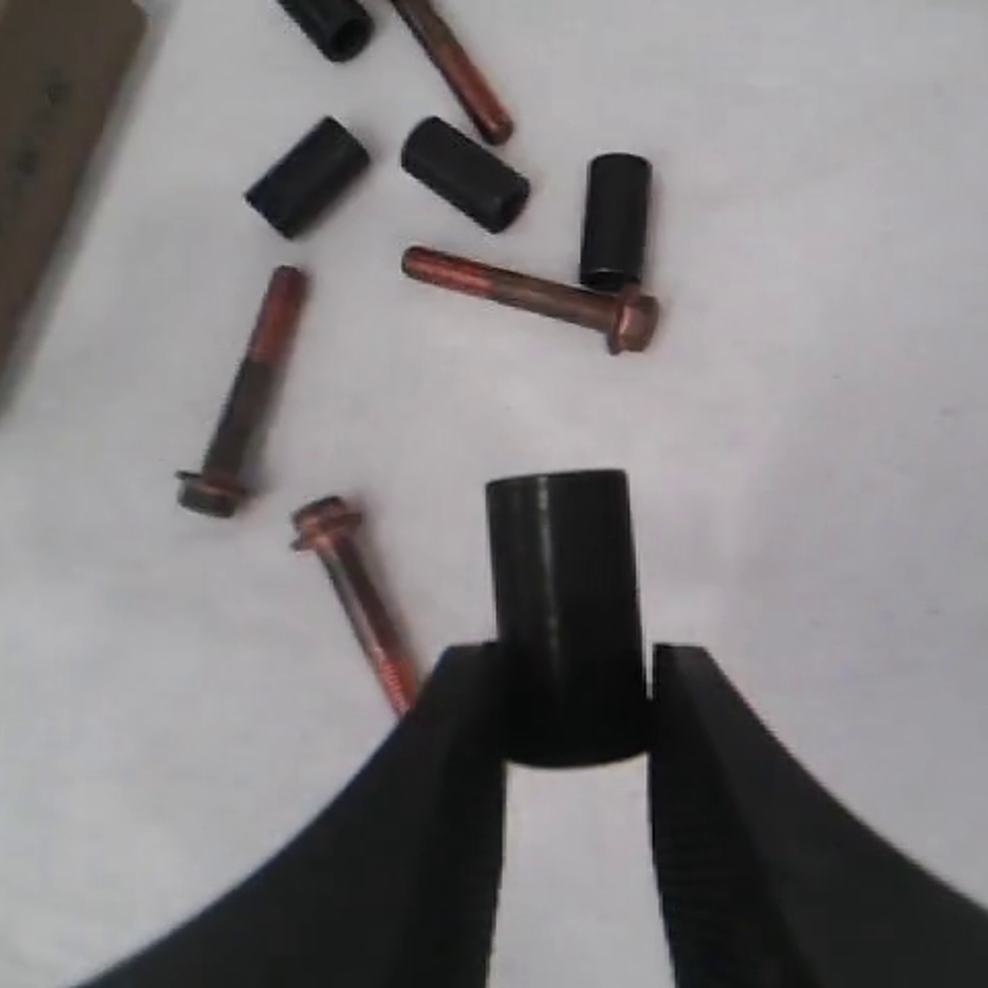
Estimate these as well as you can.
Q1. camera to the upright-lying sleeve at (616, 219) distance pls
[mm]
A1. 275

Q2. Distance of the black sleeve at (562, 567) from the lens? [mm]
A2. 116

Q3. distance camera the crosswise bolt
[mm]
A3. 282

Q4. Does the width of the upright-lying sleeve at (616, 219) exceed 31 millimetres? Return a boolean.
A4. False

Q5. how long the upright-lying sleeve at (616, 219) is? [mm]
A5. 37

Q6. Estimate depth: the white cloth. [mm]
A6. 269

